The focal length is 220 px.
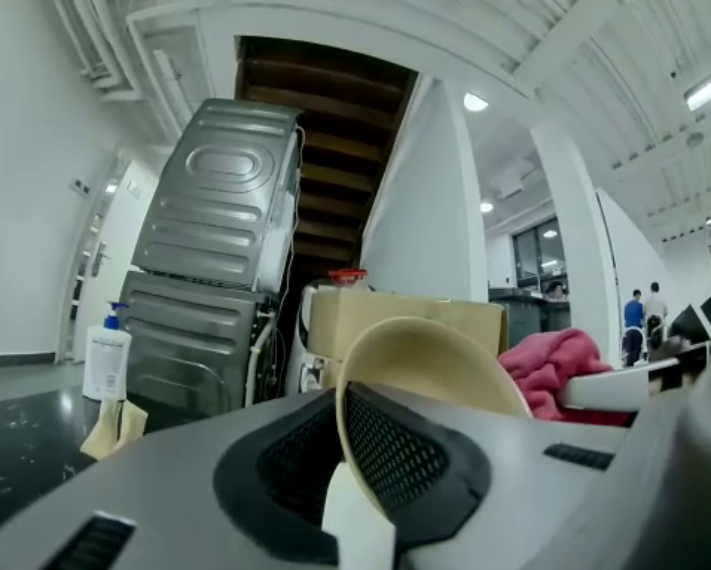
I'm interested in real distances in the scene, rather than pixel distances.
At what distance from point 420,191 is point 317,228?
3.576ft

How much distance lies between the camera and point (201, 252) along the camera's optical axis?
0.658 meters

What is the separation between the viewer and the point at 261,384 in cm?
76.8

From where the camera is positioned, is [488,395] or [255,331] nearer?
[488,395]

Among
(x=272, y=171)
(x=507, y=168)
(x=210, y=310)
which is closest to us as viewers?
(x=210, y=310)

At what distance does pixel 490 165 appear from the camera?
297.5 cm

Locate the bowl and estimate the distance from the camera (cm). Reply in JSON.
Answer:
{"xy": [417, 368], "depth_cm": 14.4}

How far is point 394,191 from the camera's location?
5.926ft

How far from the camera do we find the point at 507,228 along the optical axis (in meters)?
4.532

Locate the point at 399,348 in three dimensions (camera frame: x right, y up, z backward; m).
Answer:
(0.028, -0.041, -0.140)

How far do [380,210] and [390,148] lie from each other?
2.096 feet

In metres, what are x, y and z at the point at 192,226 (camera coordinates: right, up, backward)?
(-0.563, 0.195, -0.657)

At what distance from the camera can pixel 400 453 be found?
0.233 feet

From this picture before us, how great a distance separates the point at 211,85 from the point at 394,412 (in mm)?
2144

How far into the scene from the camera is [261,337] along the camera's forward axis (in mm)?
715

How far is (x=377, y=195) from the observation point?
1.906 metres

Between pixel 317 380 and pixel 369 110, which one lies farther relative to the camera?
pixel 369 110

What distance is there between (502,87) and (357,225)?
166.6 centimetres
